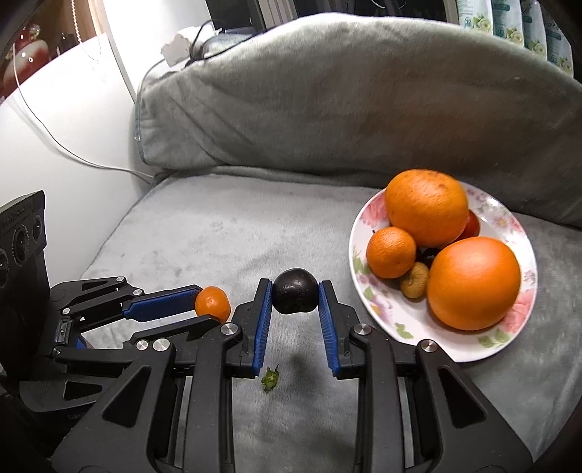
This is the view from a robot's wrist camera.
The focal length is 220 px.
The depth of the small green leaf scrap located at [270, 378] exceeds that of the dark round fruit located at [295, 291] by 0.8 inches.
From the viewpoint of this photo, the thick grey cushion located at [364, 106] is 7.0 inches away.
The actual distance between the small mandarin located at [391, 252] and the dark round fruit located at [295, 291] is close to 2.8 inches.
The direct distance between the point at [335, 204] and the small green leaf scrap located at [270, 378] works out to 7.4 inches.
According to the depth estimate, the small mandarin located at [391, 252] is 5.5 inches from the camera.
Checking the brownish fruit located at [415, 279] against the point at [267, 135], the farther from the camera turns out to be the point at [267, 135].
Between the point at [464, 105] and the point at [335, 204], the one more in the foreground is the point at [464, 105].
